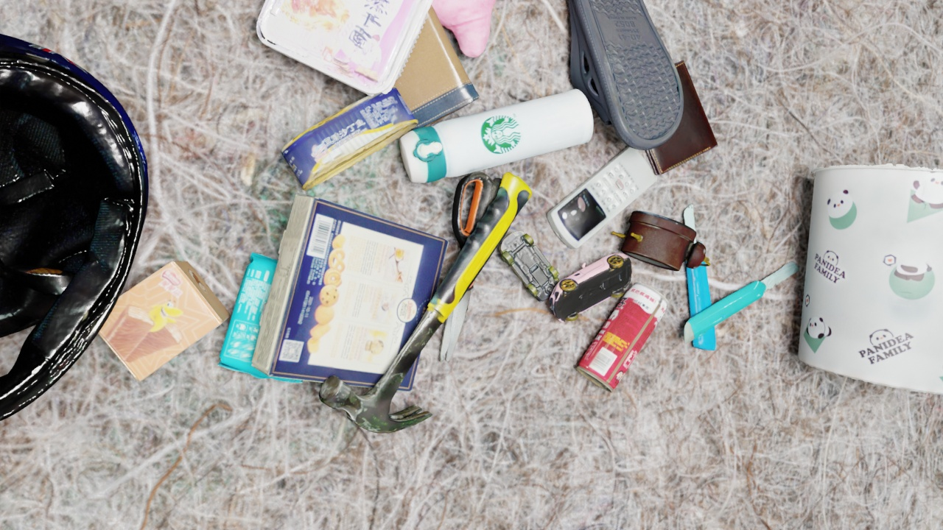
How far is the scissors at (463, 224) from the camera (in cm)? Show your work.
Opposite edges: (487, 174), (439, 359)
Real span parallel to the image plane ≈ 22.7 cm
Span in pixels = √((487 - 439)² + (359 - 174)²) = 191 px
Focal length ≈ 680 px
Depth = focal length · real span / span in pixels = 680 · 22.7 / 191 = 80.8 cm
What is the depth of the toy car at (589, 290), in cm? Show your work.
Opposite edges: (549, 308), (631, 264)
Real span parallel to the image plane ≈ 11.4 cm
Span in pixels = √((631 - 549)² + (308 - 264)²) = 93 px
Depth = focal length · real span / span in pixels = 680 · 11.4 / 93 = 83.4 cm
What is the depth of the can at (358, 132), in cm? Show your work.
Opposite edges: (291, 169), (404, 103)
Real span parallel to the image plane ≈ 14.3 cm
Span in pixels = √((404 - 291)² + (169 - 103)²) = 131 px
Depth = focal length · real span / span in pixels = 680 · 14.3 / 131 = 74.2 cm
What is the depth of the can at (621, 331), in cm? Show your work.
Opposite edges: (653, 290), (592, 381)
Real span parallel to the image plane ≈ 13.6 cm
Span in pixels = √((653 - 592)² + (381 - 290)²) = 110 px
Depth = focal length · real span / span in pixels = 680 · 13.6 / 110 = 84.1 cm
